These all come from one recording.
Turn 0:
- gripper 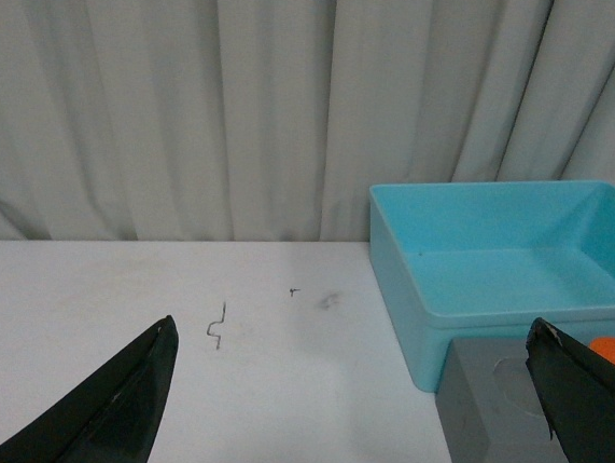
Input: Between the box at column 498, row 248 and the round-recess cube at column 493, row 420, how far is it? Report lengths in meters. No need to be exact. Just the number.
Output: 0.36
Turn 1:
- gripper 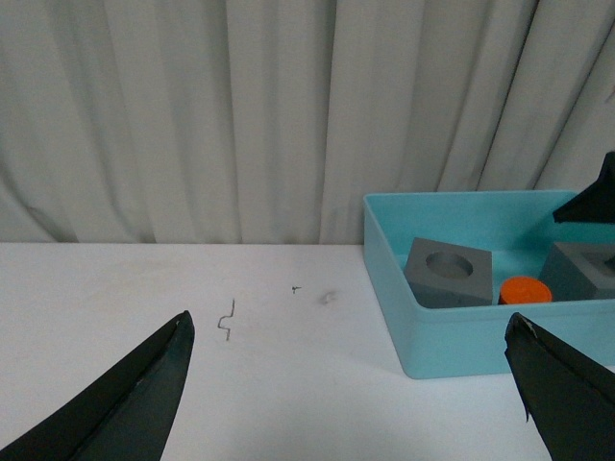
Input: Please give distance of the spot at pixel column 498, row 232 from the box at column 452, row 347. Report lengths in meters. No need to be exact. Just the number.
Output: 0.28
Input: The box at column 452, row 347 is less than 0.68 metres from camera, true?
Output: yep
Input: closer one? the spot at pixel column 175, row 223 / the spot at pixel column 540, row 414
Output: spot at pixel column 540, row 414
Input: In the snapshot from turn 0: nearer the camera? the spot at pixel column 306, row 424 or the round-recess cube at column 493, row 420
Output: round-recess cube at column 493, row 420
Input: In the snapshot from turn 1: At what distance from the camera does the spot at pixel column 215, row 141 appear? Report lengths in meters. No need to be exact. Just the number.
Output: 0.50
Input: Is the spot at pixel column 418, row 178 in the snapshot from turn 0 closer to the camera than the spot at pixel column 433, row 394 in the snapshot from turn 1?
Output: nope
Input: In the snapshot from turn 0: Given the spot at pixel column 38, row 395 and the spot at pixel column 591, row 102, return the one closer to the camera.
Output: spot at pixel column 38, row 395
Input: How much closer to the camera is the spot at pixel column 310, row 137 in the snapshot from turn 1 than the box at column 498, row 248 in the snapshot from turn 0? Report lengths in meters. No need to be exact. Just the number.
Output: 0.09
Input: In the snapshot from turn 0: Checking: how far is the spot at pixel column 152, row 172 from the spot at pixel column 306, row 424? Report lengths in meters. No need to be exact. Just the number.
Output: 0.34
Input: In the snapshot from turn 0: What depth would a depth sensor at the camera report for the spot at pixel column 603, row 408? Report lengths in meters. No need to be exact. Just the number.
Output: 0.08
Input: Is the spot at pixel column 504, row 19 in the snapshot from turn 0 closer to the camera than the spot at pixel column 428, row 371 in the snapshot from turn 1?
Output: nope
